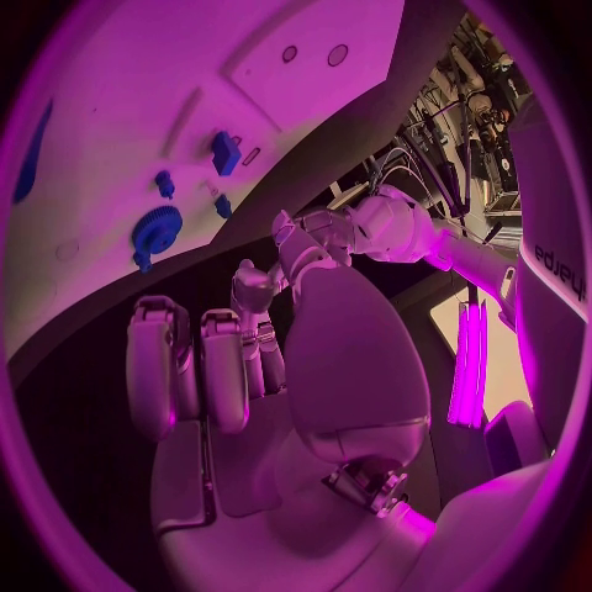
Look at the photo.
Q: The point at x=236, y=238 — depth?
A. 27.9 cm B. 17.7 cm C. 43.8 cm D. 68.9 cm
A: C. 43.8 cm
Q: Along the viewing direction, how far away is the point at x=423, y=285?
A. 1762.3 cm B. 251.5 cm C. 920.9 cm D. 481.3 cm
A: B. 251.5 cm
Q: Could you work out the distance between the point at x=423, y=285 and the point at x=344, y=119?
A. 331.8 cm B. 602.4 cm C. 1093.8 cm
A: A. 331.8 cm
Q: Compare the depth of the point at x=400, y=300 and the point at x=234, y=139; which is closer to the camera?
A. the point at x=400, y=300 B. the point at x=234, y=139
A: B. the point at x=234, y=139
Q: Which one is more in the foreground, the point at x=254, y=232 or the point at x=344, y=119?
A. the point at x=254, y=232 B. the point at x=344, y=119
A: B. the point at x=344, y=119
Q: Distance of the point at x=180, y=144 from the lens?
A. 8.6 cm B. 2.2 cm C. 4.3 cm
A: A. 8.6 cm
Q: Say how far the point at x=234, y=139 is from the point at x=254, y=232.
A. 10.8 cm B. 40.7 cm C. 16.8 cm D. 26.2 cm
A: B. 40.7 cm
